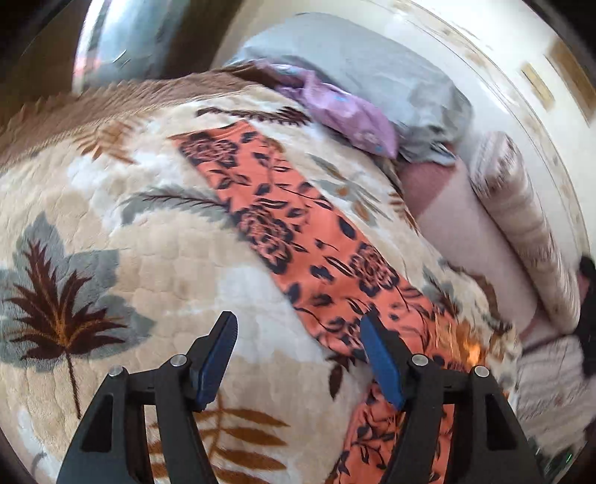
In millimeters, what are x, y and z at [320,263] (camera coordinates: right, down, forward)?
(23, 8, 224)

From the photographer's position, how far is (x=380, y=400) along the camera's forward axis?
0.533 feet

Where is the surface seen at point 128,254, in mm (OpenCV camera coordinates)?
(-124, -1, 135)

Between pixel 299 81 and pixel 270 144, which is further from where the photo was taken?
pixel 299 81

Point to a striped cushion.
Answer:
(522, 223)

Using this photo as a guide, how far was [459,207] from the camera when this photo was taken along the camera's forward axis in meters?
0.43

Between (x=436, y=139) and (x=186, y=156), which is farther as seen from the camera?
(x=436, y=139)

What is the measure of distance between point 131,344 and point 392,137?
0.51 m

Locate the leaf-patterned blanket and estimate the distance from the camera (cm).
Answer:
[123, 223], 14.3 cm

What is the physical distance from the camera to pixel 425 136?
39.6cm

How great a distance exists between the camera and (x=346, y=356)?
190 millimetres

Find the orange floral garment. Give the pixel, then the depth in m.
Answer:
(298, 238), 0.227 m

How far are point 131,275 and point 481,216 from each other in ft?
2.12

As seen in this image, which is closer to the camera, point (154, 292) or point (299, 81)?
point (154, 292)

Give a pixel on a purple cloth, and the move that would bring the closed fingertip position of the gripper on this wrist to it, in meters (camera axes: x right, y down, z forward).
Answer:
(346, 112), offset (0.089, -0.294, 0.218)

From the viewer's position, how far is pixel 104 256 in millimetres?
122

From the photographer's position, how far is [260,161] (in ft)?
0.87

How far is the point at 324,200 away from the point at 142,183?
20.6 centimetres

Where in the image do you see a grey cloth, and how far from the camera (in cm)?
[373,67], 38.7 cm

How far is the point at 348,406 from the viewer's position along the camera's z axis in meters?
0.16

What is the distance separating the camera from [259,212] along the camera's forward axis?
0.21 metres

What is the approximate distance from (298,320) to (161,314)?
10.8 cm
